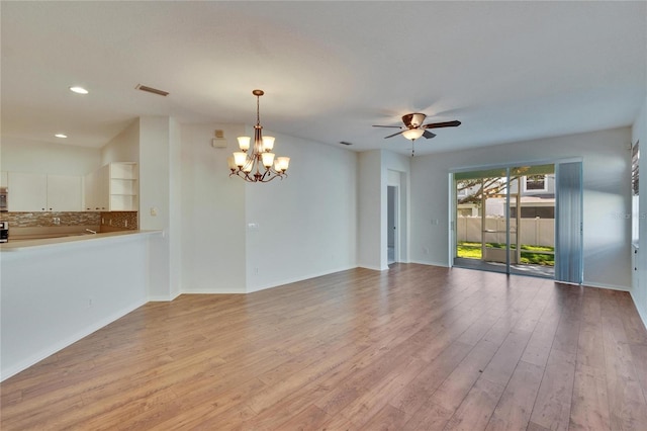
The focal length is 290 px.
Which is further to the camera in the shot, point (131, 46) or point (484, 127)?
point (484, 127)

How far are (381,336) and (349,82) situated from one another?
9.46 feet

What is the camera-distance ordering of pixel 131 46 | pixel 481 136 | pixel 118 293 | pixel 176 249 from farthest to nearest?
1. pixel 481 136
2. pixel 176 249
3. pixel 118 293
4. pixel 131 46

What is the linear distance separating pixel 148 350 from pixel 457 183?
7.09 m

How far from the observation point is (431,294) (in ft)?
15.8

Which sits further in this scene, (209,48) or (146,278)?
(146,278)

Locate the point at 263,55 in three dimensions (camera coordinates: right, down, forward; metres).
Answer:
(-0.56, -1.49, 2.65)

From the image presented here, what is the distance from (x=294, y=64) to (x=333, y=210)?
3.96 m

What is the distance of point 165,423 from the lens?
74.7 inches

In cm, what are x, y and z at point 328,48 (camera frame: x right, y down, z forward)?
(4, -148, 253)

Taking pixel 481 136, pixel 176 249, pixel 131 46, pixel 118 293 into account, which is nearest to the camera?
pixel 131 46

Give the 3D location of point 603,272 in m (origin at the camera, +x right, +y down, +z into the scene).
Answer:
(5.09, 1.04, 5.21)

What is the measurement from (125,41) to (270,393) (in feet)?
10.3

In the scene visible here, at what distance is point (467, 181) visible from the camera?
709 cm

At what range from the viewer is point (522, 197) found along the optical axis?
250 inches

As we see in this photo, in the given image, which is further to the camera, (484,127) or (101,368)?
(484,127)

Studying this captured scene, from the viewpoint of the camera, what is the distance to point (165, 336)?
323 cm

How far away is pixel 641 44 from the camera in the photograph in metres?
2.44

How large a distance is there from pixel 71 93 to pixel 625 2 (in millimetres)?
5384

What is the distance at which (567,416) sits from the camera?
1979 mm

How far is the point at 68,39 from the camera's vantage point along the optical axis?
239cm

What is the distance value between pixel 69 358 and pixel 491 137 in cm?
708

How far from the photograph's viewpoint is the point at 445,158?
720cm
